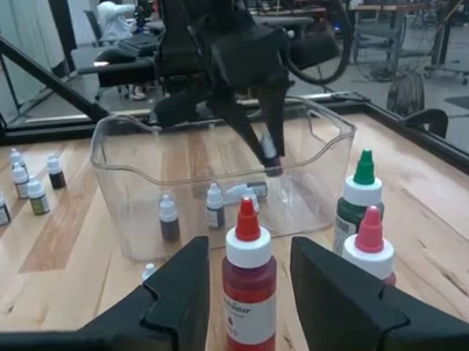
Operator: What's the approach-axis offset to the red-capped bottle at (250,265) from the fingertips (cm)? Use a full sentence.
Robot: In the gripper's forward direction, the gap from the tips to the red-capped bottle at (250,265) measures 9.4 cm.
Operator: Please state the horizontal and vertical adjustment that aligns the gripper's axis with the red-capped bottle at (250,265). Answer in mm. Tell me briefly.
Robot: Move 11 mm right and 66 mm down.
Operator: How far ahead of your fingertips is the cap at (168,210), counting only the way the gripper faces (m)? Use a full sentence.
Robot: In the pointing direction, the distance still to close between the jaws and the cap at (168,210) is 0.198 m.
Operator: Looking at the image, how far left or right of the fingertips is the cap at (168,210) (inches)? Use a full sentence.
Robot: Centering the tool tip on the cap at (168,210) calls for a sideways translation of 2.0 in left.
